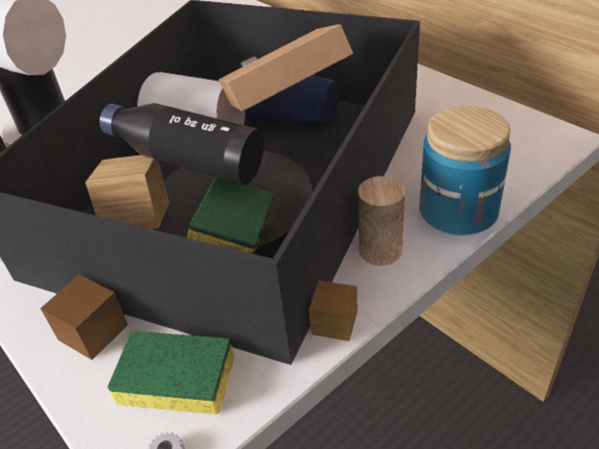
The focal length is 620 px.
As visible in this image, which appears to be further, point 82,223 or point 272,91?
point 272,91

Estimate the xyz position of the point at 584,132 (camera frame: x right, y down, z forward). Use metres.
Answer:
(0.330, -0.107, 0.715)

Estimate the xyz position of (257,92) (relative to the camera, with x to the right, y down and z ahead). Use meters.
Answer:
(-0.041, -0.128, 0.598)

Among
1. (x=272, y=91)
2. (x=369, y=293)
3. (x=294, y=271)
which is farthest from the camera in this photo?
(x=272, y=91)

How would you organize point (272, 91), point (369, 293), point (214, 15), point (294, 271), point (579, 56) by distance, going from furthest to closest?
1. point (214, 15)
2. point (579, 56)
3. point (272, 91)
4. point (369, 293)
5. point (294, 271)

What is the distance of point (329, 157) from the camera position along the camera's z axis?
2.341 ft

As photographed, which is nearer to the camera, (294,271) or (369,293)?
(294,271)

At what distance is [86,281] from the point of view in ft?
1.763

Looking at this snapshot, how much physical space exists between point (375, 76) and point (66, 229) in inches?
16.67

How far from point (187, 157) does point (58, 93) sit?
0.265 metres

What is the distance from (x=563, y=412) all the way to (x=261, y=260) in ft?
2.945

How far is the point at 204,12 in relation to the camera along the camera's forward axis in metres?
0.793

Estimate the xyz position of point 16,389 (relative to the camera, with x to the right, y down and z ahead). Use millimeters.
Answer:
(-570, 333, 1236)

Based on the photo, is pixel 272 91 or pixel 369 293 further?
pixel 272 91

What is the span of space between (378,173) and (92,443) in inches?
14.89

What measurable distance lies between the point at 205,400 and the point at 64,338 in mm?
152

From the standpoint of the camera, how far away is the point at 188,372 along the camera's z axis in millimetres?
480

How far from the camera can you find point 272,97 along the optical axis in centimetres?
72.7

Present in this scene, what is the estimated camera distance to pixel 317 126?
2.502 feet

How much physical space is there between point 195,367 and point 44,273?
0.192m

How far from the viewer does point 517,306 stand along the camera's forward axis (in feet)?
3.433

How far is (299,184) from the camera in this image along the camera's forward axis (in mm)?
652

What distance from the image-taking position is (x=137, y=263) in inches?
19.59
